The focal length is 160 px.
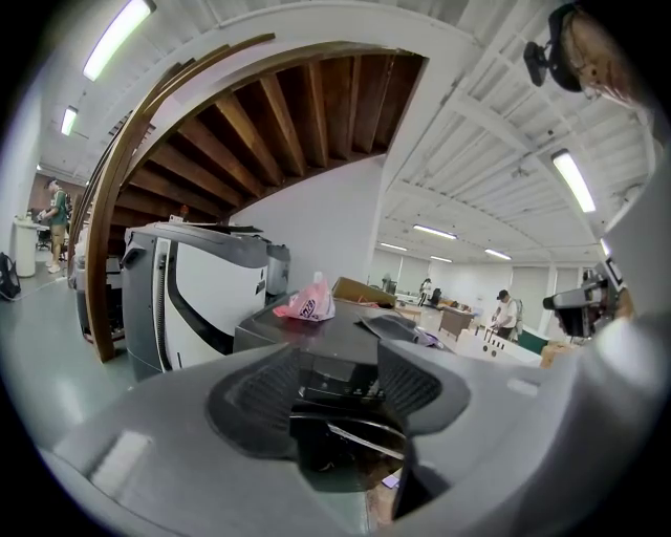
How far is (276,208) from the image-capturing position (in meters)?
1.65

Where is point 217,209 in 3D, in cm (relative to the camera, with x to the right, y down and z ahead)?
(-135.9, -64.7, 148.3)

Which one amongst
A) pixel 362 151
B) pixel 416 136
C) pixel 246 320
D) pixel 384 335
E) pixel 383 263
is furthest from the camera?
pixel 383 263

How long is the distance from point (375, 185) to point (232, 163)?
1481 millimetres

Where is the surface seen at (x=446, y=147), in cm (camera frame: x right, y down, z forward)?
(124.4, -136.1, 133.3)

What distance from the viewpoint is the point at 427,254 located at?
4.88m

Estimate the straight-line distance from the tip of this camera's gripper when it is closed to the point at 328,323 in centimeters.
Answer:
40.8

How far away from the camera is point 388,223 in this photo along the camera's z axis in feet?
13.69

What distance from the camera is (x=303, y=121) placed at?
3.103ft

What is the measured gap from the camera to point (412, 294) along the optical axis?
17.494ft

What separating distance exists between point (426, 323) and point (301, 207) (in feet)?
16.11

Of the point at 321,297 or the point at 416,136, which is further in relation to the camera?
the point at 416,136

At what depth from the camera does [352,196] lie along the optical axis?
66.16 inches

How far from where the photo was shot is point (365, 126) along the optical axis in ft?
3.90

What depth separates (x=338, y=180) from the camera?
165.0 cm

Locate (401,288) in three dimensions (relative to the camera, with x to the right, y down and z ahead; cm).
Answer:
(224.9, 80.7, 531.2)

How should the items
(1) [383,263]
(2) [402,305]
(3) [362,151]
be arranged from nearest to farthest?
(3) [362,151]
(2) [402,305]
(1) [383,263]

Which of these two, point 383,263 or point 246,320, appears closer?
point 246,320

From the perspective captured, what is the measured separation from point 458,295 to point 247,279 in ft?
21.86

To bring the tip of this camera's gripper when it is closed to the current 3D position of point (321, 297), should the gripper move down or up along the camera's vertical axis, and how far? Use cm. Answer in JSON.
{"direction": "down", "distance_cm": 3.7}

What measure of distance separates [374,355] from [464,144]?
7.153 ft

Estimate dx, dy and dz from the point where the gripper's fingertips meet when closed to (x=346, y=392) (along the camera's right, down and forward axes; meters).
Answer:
(0.013, 0.232, 0.189)

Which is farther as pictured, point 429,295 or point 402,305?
point 429,295

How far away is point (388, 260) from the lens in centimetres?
522.9

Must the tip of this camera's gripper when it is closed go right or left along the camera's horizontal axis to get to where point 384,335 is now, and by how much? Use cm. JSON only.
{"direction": "right", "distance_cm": 13.8}

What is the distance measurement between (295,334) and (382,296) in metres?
1.05

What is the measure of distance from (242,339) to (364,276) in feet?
5.12
